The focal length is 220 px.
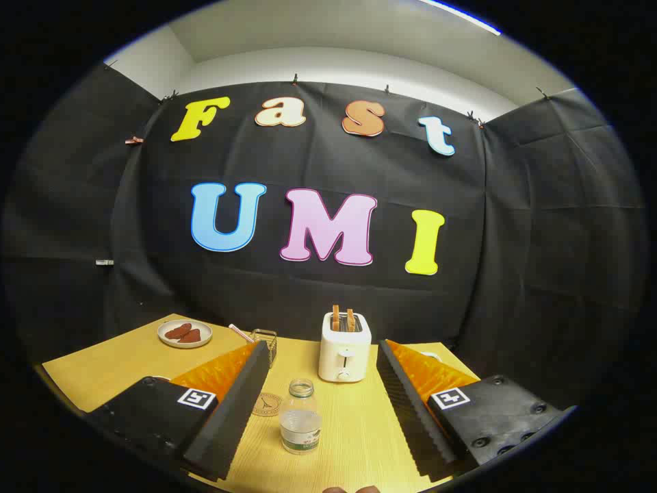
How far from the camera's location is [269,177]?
2.785 feet

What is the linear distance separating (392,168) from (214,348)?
1.040 m

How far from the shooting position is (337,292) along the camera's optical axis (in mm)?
841

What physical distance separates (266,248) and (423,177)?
2.429ft

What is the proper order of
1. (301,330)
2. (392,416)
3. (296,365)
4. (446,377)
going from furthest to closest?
1. (301,330)
2. (296,365)
3. (392,416)
4. (446,377)

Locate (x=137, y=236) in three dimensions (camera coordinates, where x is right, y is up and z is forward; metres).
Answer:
(-1.003, 0.075, 0.859)

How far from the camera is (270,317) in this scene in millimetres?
835

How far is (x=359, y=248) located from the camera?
0.850 m

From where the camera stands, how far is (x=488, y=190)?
87.3 cm

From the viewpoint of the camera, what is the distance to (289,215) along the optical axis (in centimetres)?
84.1

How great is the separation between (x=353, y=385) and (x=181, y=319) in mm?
785

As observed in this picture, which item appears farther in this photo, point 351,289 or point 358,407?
point 351,289

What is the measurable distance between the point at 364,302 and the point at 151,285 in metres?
1.049

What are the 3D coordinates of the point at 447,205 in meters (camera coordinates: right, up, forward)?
(0.527, 0.212, 0.881)

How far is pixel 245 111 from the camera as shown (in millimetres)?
852

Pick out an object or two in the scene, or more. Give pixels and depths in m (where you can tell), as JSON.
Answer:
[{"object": "round brown patterned coaster", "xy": [268, 404], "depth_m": 0.346}, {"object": "pale wooden tabletop", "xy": [90, 373]}, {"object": "small wire basket", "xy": [268, 338]}]

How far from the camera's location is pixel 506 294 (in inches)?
28.71

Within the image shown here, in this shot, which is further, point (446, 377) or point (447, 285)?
point (447, 285)
